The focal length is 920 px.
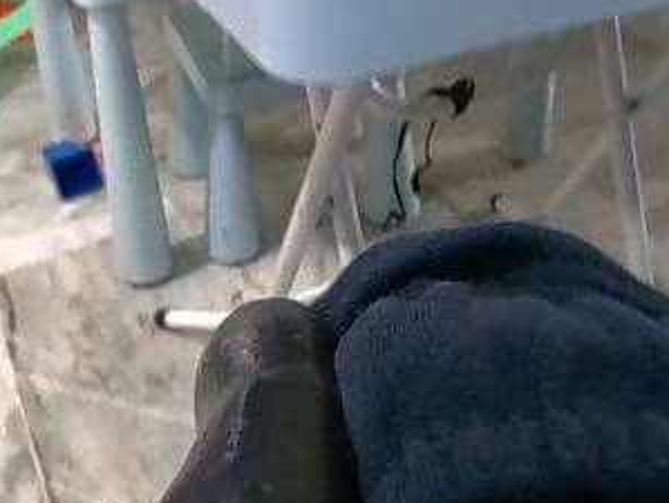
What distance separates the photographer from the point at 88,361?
1.14m

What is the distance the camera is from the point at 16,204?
140.3cm

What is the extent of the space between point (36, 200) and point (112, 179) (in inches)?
11.65

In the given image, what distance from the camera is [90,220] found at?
1371 millimetres

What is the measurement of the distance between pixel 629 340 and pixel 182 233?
1302 mm

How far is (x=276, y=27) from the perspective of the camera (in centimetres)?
29.9

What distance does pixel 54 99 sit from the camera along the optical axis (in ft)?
4.84

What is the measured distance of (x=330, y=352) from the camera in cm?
8.1

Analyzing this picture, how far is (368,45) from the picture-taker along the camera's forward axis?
292mm

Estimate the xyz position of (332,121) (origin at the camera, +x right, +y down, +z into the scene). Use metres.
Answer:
(-0.003, -0.101, 0.721)

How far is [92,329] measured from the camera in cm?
118.6

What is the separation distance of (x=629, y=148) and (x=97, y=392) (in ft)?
2.22

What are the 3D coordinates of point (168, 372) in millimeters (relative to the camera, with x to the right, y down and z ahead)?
(-209, 153, 1128)

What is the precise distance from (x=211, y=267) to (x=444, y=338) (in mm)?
1234

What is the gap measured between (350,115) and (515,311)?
65.2 cm

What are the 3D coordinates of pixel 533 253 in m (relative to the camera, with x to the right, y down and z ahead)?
(0.018, 0.000, 0.085)

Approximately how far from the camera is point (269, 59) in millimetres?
311
